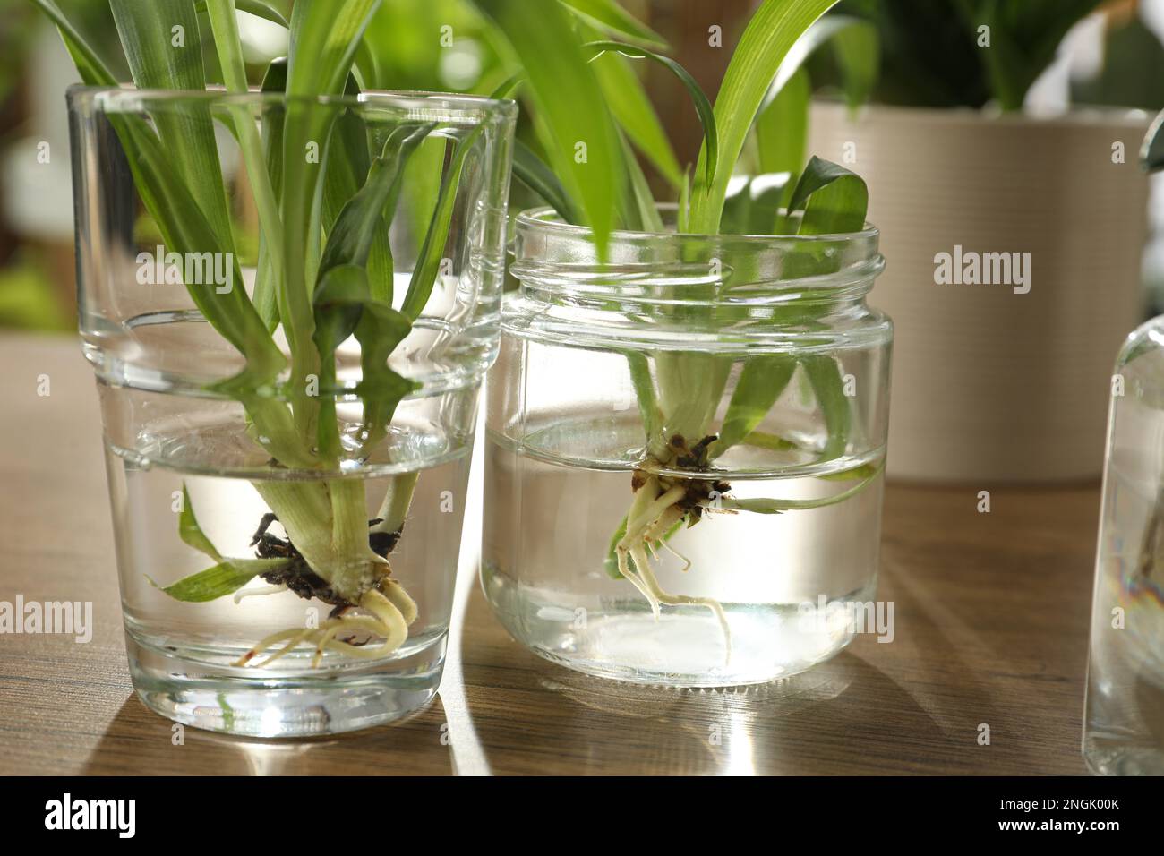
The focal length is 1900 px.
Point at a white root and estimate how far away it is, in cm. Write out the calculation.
Pixel: (645, 539)
Edge pixels: (636, 495), (724, 661)
Size in the image = √((724 − 636)² + (661 − 495)²) = 188 px
Physical size ≈ 3.8 cm
Distance from the camera = focal length × physical size / size in the image = 1900 × 3.8 / 188 = 38.4 cm
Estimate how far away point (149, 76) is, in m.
0.36
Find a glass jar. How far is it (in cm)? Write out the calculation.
Pixel: (269, 448)
Edge pixels: (278, 98), (292, 731)
Size in the image = √((292 − 278)² + (731 − 98)²) = 633 px
Physical size ≈ 11.8 cm
Distance from the camera = focal length × physical size / size in the image = 1900 × 11.8 / 633 = 35.4 cm
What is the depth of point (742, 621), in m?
0.39
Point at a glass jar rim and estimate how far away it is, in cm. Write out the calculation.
Pixel: (256, 95)
Edge pixels: (68, 95), (515, 105)
Size in the image = √((515 − 68)² + (105 − 95)²) = 447 px
Physical size ≈ 8.1 cm
Distance from the camera = focal length × physical size / size in the image = 1900 × 8.1 / 447 = 34.4 cm
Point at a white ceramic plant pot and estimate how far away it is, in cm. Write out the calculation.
Pixel: (1001, 333)
Edge pixels: (980, 113), (1022, 480)
Size in the image = √((1022 − 980)² + (480 − 113)²) = 369 px
Physical size ≈ 11.1 cm
Distance from the camera = focal length × physical size / size in the image = 1900 × 11.1 / 369 = 57.2 cm
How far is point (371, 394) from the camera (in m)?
0.35
